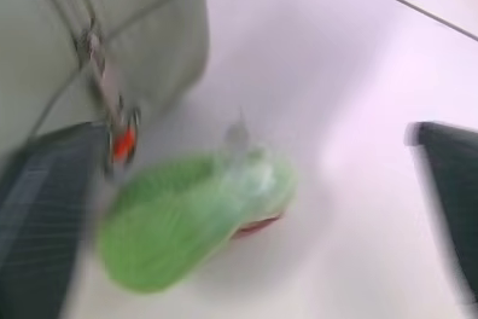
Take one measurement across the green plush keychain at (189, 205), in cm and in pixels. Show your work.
Actual size ≈ 3.2 cm
Endpoints: (164, 164), (217, 248)
Size in the image = √((217 − 164)² + (248 − 164)²) = 99 px
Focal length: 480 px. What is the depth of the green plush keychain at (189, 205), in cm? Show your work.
Distance = focal length × actual size / size in the image = 480 × 3.2 / 99 = 15.5 cm
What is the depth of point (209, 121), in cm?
20.7
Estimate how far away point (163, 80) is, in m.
0.17
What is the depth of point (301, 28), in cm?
22.9
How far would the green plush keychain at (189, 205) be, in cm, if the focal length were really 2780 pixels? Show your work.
Distance = focal length × actual size / size in the image = 2780 × 3.2 / 99 = 89.9 cm
